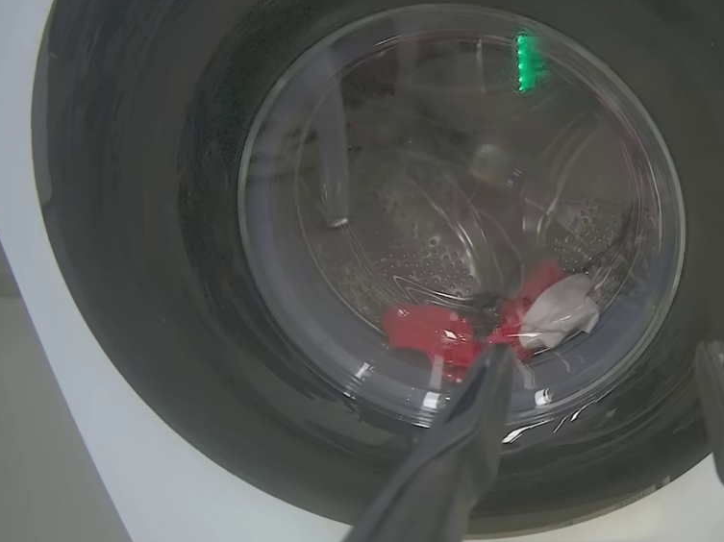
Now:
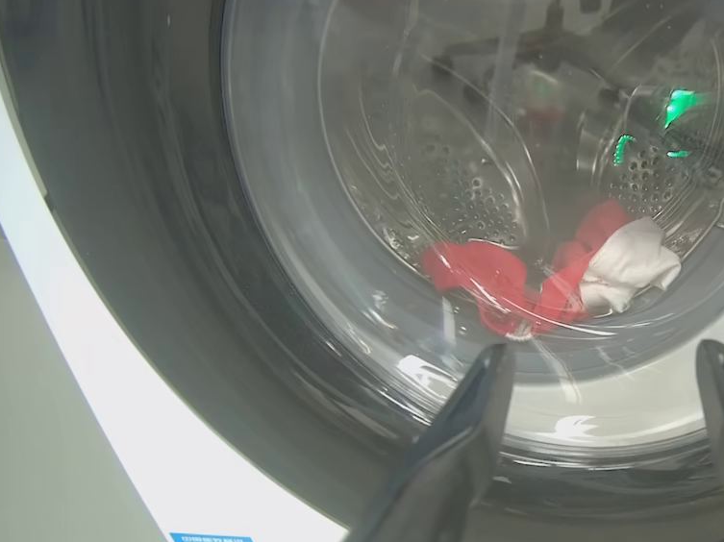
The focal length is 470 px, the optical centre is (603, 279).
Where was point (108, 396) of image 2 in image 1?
[111, 449]
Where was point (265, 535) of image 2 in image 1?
out of view
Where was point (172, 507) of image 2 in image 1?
out of view
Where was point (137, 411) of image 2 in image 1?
[136, 461]
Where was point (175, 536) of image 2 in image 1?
out of view
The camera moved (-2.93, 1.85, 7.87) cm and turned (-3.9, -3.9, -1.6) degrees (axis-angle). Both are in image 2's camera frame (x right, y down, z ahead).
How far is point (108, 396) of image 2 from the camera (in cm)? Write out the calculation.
Match in image 1: (111, 449)
Lens distortion: too large to triangulate
Depth ≈ 29.7 cm
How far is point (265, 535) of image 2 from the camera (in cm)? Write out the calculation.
Match in image 1: out of view, so can't triangulate
Depth ≈ 37.5 cm
